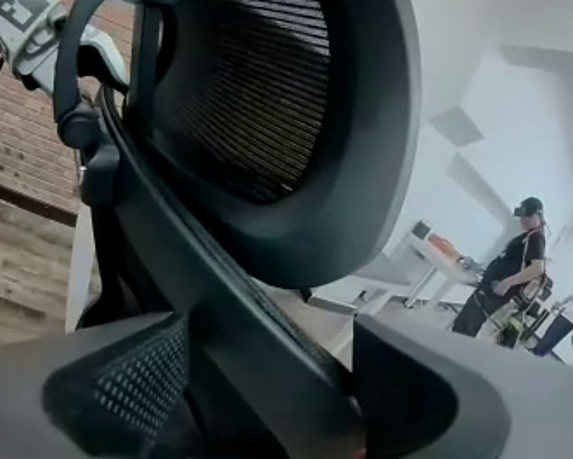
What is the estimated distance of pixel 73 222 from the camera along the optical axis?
47.36 inches

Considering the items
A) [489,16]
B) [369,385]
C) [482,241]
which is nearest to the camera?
[369,385]

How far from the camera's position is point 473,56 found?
1.077 metres

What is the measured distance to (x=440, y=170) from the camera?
1609 millimetres

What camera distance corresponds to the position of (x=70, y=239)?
1.158 m

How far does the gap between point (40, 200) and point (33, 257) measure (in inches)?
13.83

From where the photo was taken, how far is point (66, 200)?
1.149 metres

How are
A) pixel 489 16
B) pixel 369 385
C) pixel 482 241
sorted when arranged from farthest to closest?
pixel 482 241 → pixel 489 16 → pixel 369 385

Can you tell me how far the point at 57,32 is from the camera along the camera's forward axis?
0.628 ft

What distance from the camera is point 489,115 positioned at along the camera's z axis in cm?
126.5

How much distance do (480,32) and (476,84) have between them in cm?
34.7

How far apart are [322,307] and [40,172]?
82.10 inches

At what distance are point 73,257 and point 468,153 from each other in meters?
2.300

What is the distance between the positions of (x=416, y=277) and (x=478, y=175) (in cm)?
114.9

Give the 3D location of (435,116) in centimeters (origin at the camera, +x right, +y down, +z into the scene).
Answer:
(86.5, -61.9, 129.9)

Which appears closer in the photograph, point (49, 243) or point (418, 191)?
point (49, 243)

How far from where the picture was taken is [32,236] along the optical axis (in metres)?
1.020

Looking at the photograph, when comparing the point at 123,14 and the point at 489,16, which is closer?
the point at 123,14

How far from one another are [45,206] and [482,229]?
3700 millimetres

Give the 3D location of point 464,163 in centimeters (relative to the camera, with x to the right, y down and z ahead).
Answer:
(137.2, -46.3, 174.8)

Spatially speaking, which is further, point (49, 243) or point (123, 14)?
point (49, 243)

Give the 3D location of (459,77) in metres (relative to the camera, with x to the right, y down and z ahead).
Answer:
(0.985, -0.812, 1.156)

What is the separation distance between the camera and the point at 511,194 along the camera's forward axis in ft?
7.287
